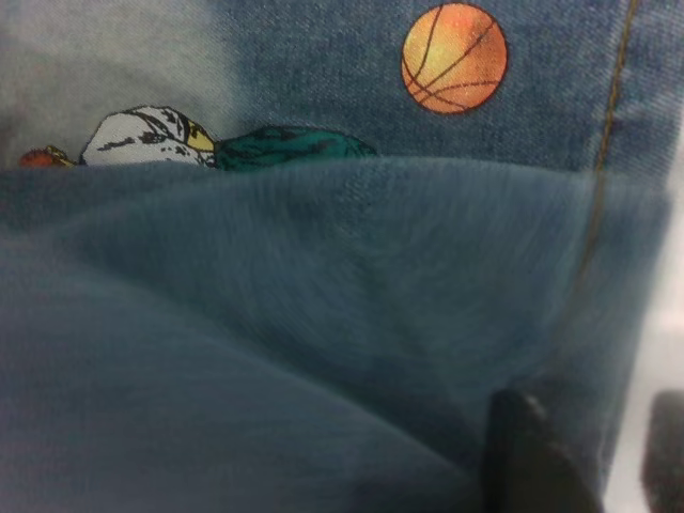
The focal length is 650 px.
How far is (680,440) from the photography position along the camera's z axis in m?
0.115

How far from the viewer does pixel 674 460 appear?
11.7 cm

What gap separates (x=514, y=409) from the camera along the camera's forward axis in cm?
11.5
